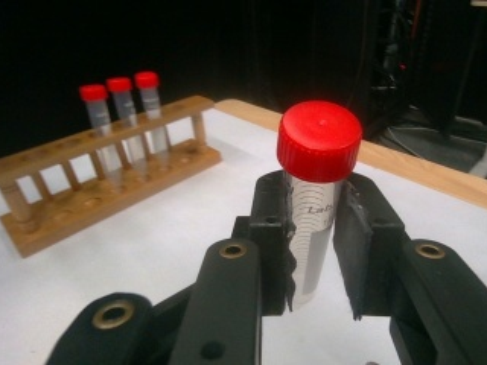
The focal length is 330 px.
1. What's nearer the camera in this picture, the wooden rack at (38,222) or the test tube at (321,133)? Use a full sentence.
Between the test tube at (321,133) and the wooden rack at (38,222), the nearer to the camera turns out to be the test tube.
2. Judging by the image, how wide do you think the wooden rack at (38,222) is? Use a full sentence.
A gripper closing on the wooden rack at (38,222) needs an opening of about 9 cm.
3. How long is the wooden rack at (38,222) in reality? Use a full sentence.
The true length of the wooden rack at (38,222), not its pixel size, is 22 cm.
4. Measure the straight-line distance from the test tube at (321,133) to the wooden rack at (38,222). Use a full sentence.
A straight line from the test tube at (321,133) to the wooden rack at (38,222) would be 36 cm long.
